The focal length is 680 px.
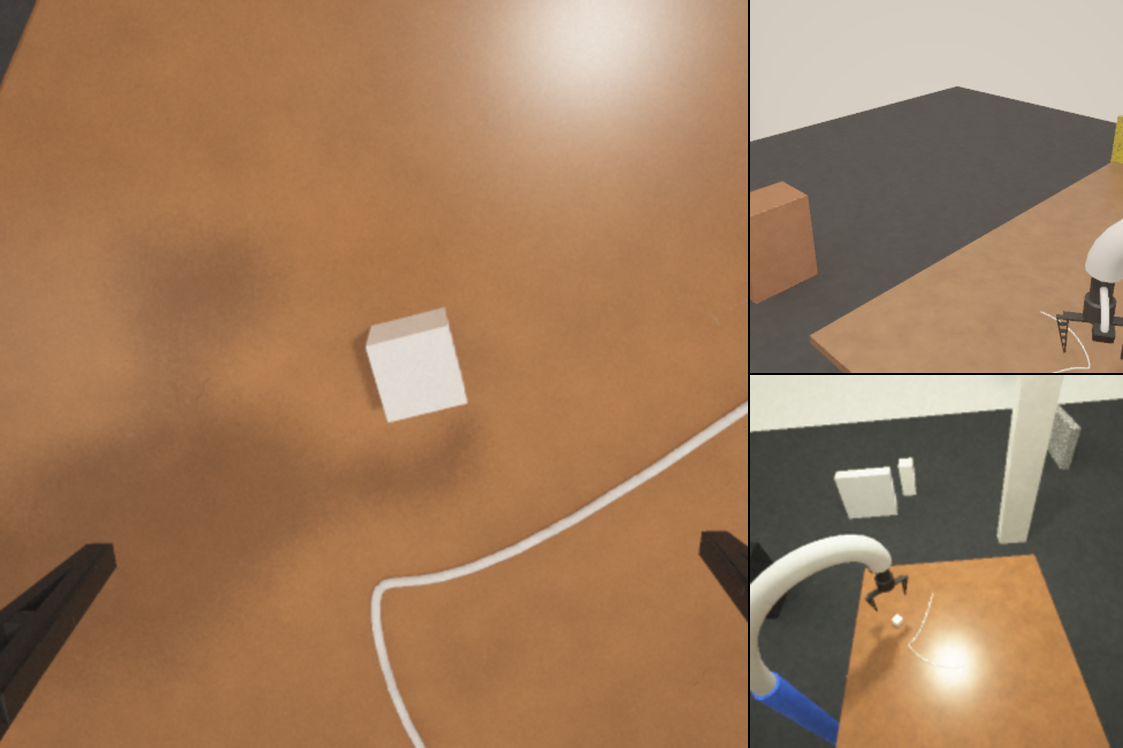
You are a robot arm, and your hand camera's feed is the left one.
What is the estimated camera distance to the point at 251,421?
0.887 ft

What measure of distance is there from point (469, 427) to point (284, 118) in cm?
13.2

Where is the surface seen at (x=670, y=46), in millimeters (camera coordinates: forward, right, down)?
(219, 99, -109)

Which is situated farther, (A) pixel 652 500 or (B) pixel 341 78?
(A) pixel 652 500

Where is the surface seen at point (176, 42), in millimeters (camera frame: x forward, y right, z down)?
(229, -65, -109)

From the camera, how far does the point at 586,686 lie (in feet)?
0.989

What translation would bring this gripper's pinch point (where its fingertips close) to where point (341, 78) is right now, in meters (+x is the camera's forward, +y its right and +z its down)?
(0.103, -0.018, -0.132)

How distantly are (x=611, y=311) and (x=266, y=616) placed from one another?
0.193 metres

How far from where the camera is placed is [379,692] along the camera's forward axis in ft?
1.012

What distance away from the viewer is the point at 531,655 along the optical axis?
29.8cm

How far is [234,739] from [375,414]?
17.7 cm

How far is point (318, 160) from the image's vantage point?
23.8 centimetres

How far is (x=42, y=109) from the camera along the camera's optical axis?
9.40 inches

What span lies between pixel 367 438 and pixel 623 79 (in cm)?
15.9

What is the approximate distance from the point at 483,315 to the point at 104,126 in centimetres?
14.7

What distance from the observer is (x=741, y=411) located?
9.95 inches

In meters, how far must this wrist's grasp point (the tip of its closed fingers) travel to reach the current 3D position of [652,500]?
0.181

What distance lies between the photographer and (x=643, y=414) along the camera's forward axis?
0.851 ft

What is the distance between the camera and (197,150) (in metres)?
0.240

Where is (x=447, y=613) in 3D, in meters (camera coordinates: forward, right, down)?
(0.293, 0.032, 0.104)

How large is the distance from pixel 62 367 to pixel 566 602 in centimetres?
22.6
